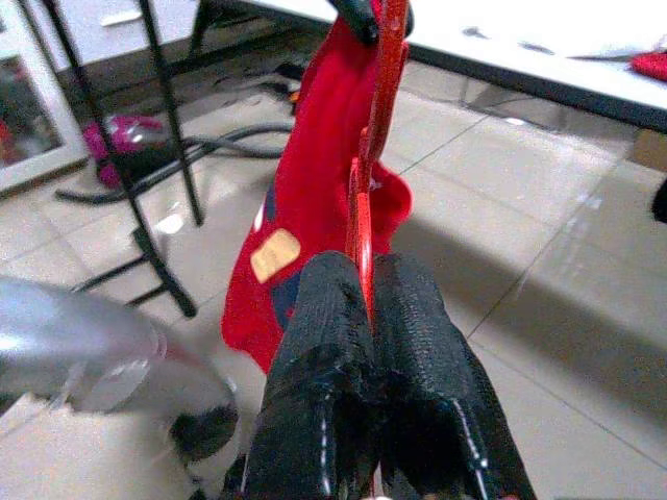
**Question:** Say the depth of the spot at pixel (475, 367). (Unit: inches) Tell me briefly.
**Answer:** Along the camera's viewing axis, the spot at pixel (475, 367) is 2.5 inches out.

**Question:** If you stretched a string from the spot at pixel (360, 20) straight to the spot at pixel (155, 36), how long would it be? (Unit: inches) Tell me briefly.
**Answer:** From the spot at pixel (360, 20) to the spot at pixel (155, 36) it is 35.7 inches.

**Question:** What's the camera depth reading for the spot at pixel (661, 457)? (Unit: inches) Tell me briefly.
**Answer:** The spot at pixel (661, 457) sits 31.0 inches from the camera.

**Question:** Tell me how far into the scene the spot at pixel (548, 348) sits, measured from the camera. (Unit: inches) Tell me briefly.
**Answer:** The spot at pixel (548, 348) lies at roughly 37.6 inches from the camera.

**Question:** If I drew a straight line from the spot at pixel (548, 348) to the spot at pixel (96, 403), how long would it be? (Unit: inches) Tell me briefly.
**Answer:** Between the spot at pixel (548, 348) and the spot at pixel (96, 403), the distance is 36.0 inches.

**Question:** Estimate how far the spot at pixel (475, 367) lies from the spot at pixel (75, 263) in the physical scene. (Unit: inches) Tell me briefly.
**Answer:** The distance from the spot at pixel (75, 263) to the spot at pixel (475, 367) is 55.9 inches.

